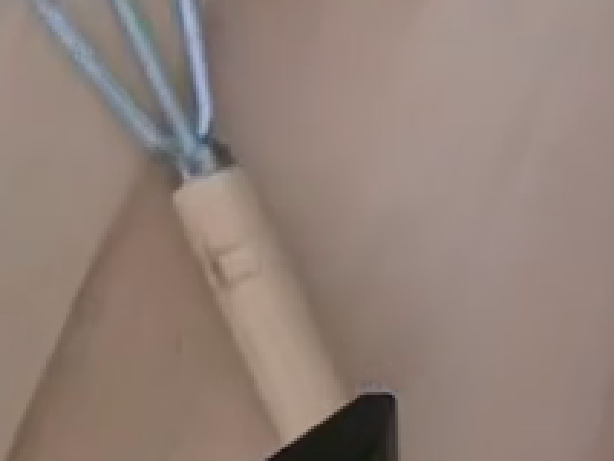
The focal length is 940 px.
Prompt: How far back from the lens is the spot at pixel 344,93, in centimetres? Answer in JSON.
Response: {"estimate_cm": 22.4}

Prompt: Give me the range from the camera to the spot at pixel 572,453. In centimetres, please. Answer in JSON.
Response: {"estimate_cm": 22.4}

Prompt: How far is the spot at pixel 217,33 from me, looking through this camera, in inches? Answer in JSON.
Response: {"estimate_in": 8.7}

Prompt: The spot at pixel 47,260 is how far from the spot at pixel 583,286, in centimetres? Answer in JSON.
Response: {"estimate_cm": 12.5}

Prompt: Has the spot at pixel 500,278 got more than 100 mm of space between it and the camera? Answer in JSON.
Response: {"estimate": true}

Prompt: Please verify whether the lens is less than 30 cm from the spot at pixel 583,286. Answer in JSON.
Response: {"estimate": true}

